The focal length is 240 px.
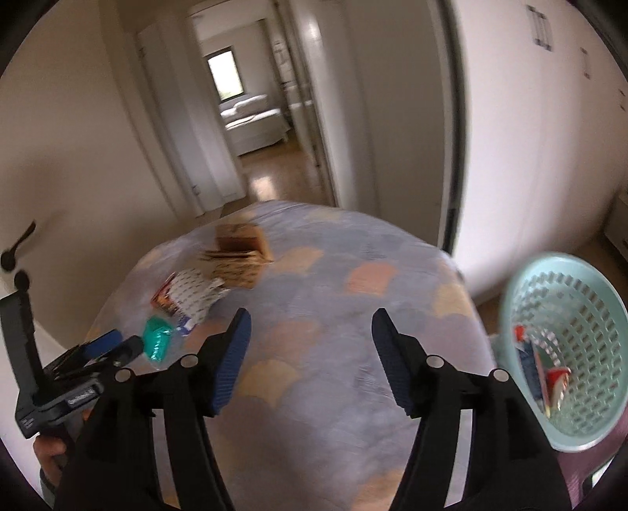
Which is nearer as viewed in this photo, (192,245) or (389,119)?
(192,245)

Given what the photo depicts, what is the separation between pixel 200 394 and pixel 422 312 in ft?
0.666

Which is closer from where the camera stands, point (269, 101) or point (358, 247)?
point (358, 247)

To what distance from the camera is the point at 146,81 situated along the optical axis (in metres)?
1.286

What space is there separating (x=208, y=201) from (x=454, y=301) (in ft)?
8.032

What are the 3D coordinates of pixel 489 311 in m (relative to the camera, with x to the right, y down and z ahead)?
(0.741, 0.236, 0.805)

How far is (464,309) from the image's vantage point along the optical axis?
199 millimetres

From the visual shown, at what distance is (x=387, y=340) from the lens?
9.6 centimetres

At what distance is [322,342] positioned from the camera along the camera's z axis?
215 millimetres

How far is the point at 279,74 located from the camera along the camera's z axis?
3660 millimetres

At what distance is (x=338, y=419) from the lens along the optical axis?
16.1 centimetres

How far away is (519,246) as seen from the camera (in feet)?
2.154

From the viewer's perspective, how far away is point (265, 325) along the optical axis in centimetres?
24.0

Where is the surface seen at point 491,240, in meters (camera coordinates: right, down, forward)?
(0.536, -0.043, 0.585)

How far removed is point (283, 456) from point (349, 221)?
0.943ft

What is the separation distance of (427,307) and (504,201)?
533mm

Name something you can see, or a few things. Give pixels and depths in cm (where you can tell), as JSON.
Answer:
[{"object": "teal wrapper", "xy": [157, 338], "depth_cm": 21.9}, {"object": "light teal perforated basket", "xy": [569, 322]}, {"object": "open doorway", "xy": [251, 130], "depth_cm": 319.7}]

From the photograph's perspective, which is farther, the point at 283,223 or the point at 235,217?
the point at 235,217
